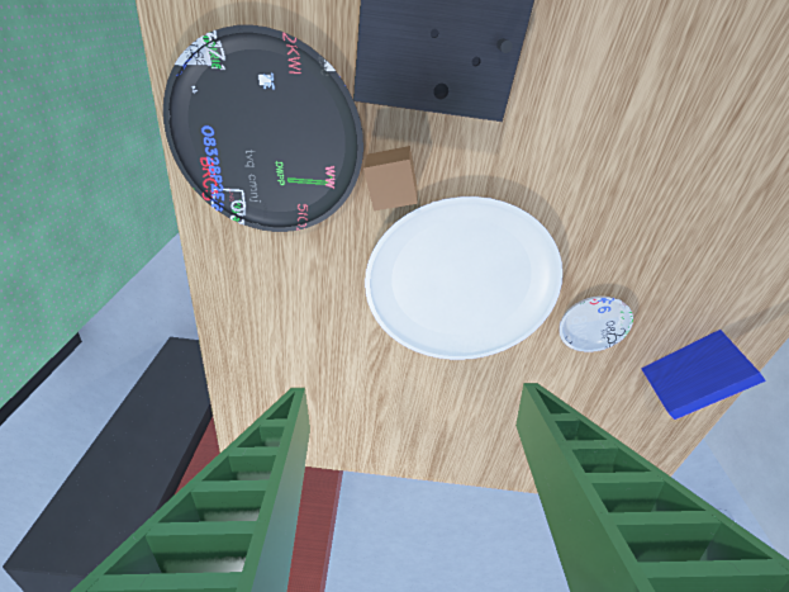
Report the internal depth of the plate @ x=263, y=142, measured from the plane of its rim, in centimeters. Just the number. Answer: 0.8
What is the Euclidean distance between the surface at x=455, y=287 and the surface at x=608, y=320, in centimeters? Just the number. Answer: 14.3
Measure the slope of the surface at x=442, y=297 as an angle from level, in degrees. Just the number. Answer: 0
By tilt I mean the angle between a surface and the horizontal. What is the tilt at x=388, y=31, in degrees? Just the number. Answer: 0
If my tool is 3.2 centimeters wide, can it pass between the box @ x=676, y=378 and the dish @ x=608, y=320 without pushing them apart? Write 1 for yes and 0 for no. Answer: 1
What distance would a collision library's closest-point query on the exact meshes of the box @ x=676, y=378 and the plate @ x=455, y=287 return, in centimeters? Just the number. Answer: 12.5
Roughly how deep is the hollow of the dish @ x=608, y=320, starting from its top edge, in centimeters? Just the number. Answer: 0.8
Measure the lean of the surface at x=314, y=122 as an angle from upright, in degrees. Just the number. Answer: 90
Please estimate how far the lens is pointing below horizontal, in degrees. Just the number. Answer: 55
